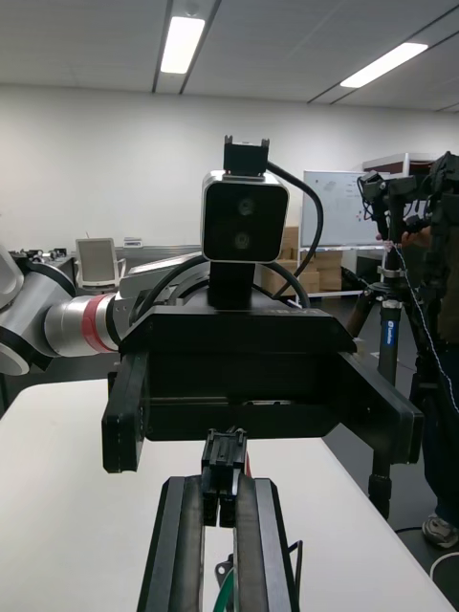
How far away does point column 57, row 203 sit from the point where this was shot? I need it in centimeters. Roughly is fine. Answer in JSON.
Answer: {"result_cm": 493}
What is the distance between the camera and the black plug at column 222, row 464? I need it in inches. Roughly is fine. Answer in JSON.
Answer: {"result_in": 4}
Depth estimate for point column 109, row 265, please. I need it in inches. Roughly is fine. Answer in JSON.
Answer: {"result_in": 179}
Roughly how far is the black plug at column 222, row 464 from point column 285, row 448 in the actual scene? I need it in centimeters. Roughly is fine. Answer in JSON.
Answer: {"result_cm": 76}
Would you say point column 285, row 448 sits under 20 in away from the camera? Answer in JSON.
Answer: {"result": false}
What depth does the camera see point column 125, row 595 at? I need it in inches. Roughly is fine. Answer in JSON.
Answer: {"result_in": 19}
